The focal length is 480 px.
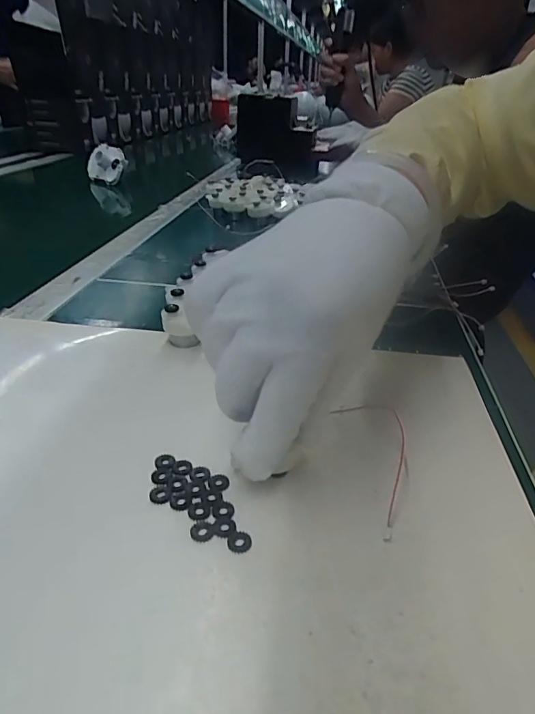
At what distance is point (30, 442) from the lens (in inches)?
10.51

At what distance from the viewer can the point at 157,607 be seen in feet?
0.621

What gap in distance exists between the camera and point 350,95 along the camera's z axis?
3.617 ft

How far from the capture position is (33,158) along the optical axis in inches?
41.31

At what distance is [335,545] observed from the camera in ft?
0.709

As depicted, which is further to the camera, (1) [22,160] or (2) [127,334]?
(1) [22,160]

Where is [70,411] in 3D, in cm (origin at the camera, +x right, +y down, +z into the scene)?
(-11.8, 3.3, 28.9)

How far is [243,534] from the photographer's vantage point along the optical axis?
0.219 m

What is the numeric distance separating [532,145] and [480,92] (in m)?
0.069

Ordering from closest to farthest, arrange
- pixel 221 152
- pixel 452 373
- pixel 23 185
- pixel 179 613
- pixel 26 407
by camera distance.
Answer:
1. pixel 179 613
2. pixel 26 407
3. pixel 452 373
4. pixel 23 185
5. pixel 221 152

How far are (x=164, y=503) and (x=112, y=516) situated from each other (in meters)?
0.024

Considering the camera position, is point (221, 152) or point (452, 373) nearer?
point (452, 373)

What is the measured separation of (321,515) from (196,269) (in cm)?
27.6

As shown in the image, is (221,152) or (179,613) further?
(221,152)

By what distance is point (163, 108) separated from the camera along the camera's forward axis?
4.976 feet

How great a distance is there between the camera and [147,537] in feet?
0.720

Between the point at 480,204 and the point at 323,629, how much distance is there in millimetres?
309

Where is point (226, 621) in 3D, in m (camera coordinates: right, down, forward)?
(-0.016, 0.102, 0.185)

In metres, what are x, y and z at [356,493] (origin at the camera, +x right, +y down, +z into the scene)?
(0.045, 0.069, 0.244)

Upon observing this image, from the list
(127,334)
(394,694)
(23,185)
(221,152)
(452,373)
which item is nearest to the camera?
(394,694)

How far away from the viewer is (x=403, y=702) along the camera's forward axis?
0.531 ft

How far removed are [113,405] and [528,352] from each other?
6.062 ft

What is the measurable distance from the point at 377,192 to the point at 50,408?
0.221 meters
